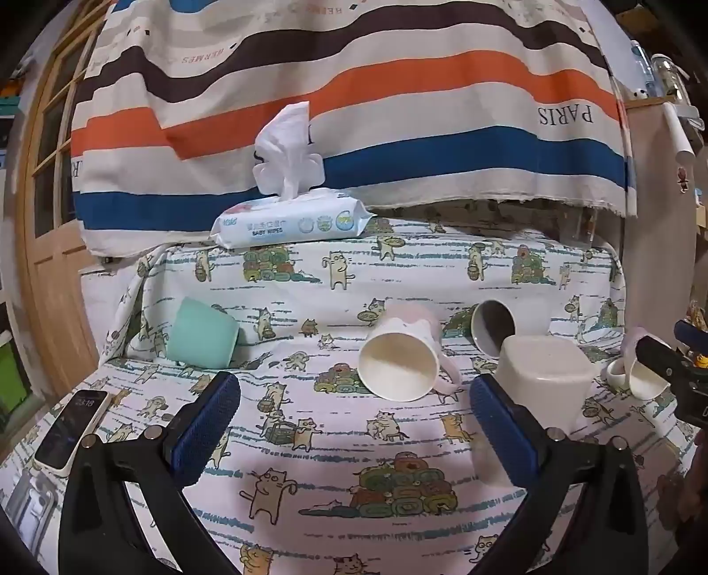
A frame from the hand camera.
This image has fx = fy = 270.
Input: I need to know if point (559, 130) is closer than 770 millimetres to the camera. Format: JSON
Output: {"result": true}
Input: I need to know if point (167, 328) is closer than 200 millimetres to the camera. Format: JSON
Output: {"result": false}
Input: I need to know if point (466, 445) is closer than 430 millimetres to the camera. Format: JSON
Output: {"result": true}
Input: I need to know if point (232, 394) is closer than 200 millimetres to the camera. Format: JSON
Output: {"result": true}
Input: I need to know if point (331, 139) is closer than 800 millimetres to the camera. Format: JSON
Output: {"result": true}
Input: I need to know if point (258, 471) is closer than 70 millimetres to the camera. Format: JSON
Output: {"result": false}
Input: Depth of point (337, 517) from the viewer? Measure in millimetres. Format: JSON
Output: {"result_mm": 141}
